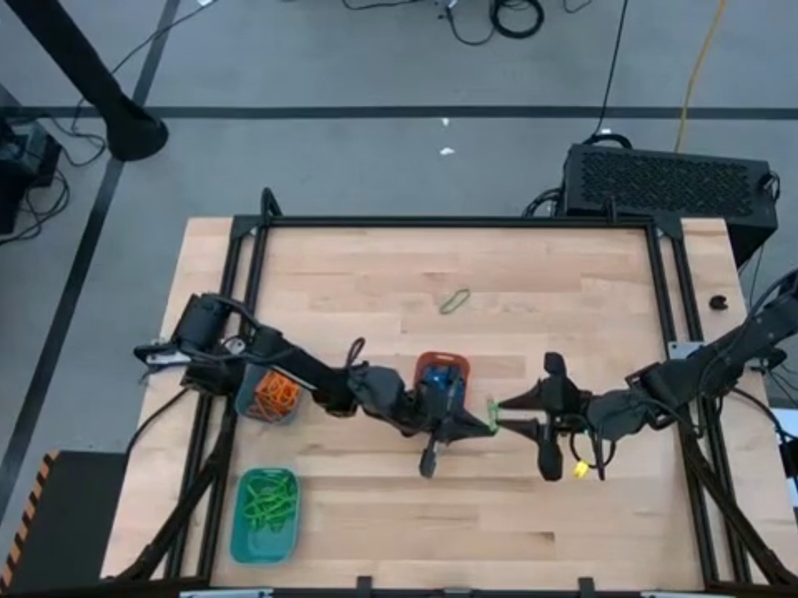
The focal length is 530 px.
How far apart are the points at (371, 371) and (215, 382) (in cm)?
30.9
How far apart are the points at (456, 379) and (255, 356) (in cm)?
30.9
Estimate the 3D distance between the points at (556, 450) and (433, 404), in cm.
18.5
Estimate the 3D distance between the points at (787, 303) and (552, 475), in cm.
37.7
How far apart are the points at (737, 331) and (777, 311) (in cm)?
5.2
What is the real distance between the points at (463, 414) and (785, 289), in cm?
48.4
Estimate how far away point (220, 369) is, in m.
0.901
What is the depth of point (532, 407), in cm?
82.4
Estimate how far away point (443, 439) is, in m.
0.811
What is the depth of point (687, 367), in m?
0.716
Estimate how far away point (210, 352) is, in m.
0.683
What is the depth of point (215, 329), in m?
0.687
